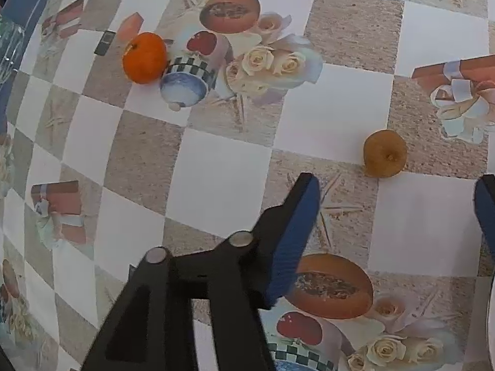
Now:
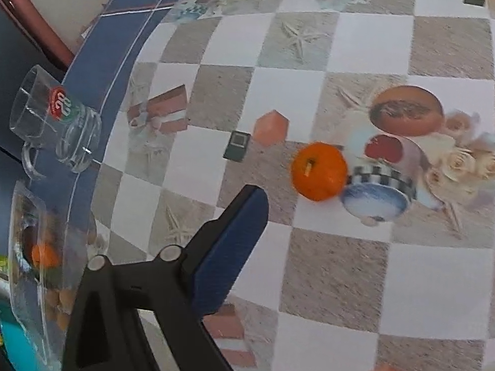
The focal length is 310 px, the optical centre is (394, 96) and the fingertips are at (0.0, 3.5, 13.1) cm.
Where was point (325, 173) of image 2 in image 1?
[142, 55]
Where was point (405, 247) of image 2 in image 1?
[195, 133]
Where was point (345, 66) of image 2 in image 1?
out of view
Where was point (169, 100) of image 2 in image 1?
[71, 10]
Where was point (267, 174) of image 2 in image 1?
[117, 65]
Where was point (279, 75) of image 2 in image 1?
out of view
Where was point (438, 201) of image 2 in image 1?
[231, 93]
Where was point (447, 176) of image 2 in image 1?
[245, 70]
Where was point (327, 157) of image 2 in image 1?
[146, 42]
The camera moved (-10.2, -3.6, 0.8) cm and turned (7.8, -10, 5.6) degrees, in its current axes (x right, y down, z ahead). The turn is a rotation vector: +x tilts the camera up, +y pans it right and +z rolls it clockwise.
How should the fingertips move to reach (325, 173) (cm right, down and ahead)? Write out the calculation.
Match in image 1: (142, 55)
Lens distortion: too large to triangulate
Estimated depth ≈ 18.0 cm
Right of the camera ≈ -4.1 cm
Down from the camera ≈ 4.6 cm
From the fingertips = (right, down, depth) − fingertips = (-4.1, 4.6, 18.0) − (0.0, 3.5, 13.1) = (-4.1, 1.1, 4.9) cm
Would closing now pinch that exact spot? no
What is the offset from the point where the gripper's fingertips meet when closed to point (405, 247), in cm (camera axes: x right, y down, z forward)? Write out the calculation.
Match in image 1: (195, 133)
Lens distortion: too large to triangulate
Estimated depth ≈ 17.9 cm
Right of the camera ≈ 0.7 cm
Down from the camera ≈ 9.5 cm
From the fingertips = (right, down, depth) − fingertips = (0.7, 9.5, 17.9) − (0.0, 3.5, 13.1) = (0.7, 6.0, 4.8) cm
Would closing now pinch that exact spot? no
